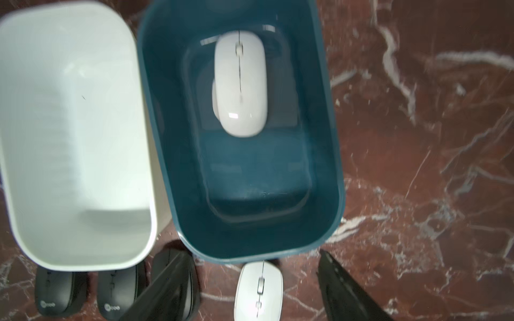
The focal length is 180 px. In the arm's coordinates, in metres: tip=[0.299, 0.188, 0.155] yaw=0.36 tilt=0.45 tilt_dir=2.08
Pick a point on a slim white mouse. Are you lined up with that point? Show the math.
Slim white mouse: pixel (240, 83)
Going straight down, the gripper lands at: (262, 198)
Error right in the image ≈ -0.024 m
Error up in the image ≈ 0.124 m
Image right, in the arm's axes = (cos(yaw), sin(yaw)) = (cos(0.36), sin(0.36)) = (0.936, 0.352)
Image up, in the arm's axes = (-sin(yaw), cos(yaw)) = (-0.352, 0.936)
Move = error right · image right + error up · image up = -0.024 · (0.936, 0.352) + 0.124 · (-0.352, 0.936) = (-0.066, 0.108) m
Target = tip + move = (0.299, 0.188) + (-0.066, 0.108) = (0.233, 0.296) m
Distance to move = √((-0.066)² + 0.108²) = 0.127 m
Lined up (within 0.02 m)? 0.127 ≥ 0.02, so no
